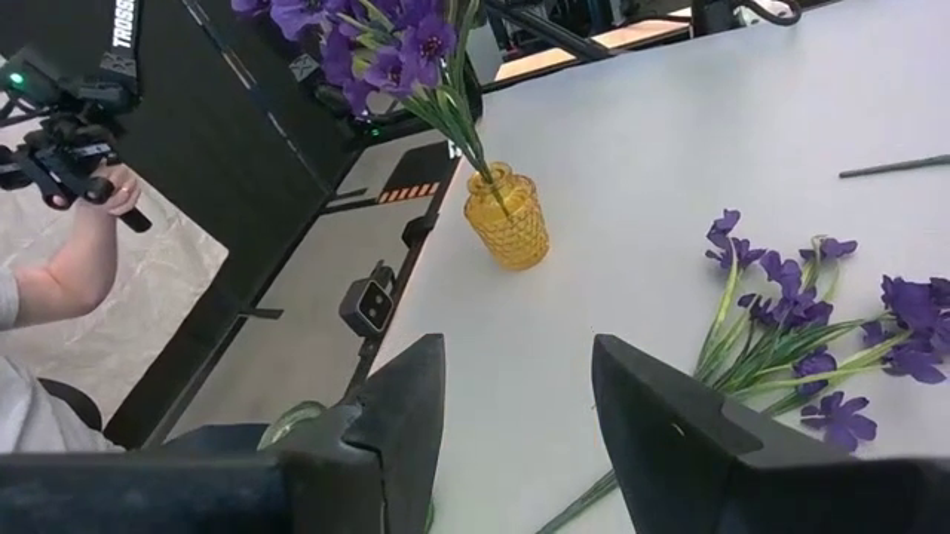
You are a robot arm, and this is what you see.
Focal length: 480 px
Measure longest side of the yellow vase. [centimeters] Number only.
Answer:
10.0
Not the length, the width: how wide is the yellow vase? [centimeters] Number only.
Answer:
6.8
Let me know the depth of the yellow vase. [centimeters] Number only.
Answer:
46.9
